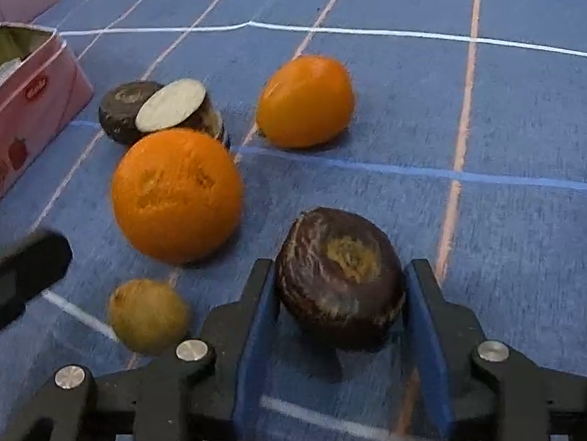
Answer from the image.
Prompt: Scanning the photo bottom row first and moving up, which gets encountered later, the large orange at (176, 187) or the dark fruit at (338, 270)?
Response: the large orange

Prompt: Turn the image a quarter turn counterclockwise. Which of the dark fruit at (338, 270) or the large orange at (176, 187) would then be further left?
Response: the large orange

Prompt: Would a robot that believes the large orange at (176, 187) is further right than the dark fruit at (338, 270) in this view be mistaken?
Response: yes

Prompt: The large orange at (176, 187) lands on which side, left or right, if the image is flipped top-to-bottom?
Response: left

